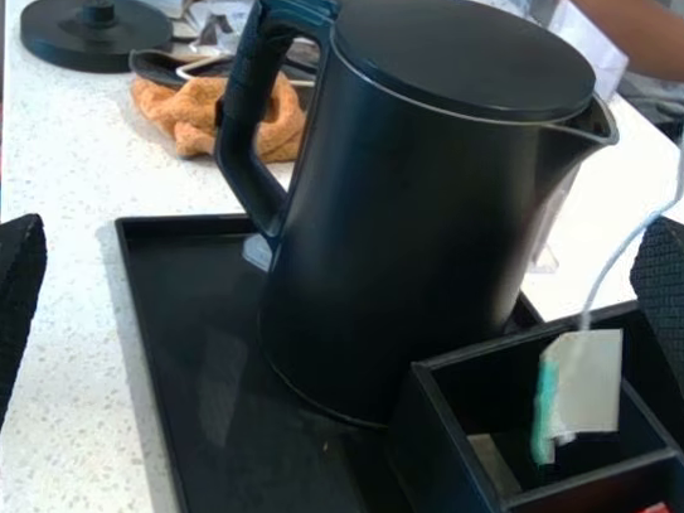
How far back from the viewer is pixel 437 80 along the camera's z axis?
1.115ft

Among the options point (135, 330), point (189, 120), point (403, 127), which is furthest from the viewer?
point (189, 120)

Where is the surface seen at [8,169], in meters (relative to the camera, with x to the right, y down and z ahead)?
(-0.239, -0.062, 0.567)

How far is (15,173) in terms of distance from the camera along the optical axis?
567 millimetres

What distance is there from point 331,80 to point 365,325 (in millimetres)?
117

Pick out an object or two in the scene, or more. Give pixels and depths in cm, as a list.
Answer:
- kettle (428, 197): 35.6 cm

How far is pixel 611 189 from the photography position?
2.236 feet

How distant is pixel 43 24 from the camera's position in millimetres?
703

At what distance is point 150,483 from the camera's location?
37.7cm

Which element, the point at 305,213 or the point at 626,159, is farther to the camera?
the point at 626,159

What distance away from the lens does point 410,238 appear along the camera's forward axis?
1.209 feet

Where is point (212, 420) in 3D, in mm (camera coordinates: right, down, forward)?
(-66, 83, 409)

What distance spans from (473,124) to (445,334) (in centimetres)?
11.3

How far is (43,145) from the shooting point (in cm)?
60.1

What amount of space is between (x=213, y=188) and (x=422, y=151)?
27.4 centimetres

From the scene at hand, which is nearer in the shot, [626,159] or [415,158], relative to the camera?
[415,158]

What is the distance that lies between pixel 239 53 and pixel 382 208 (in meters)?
0.136

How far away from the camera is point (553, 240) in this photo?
60.3cm
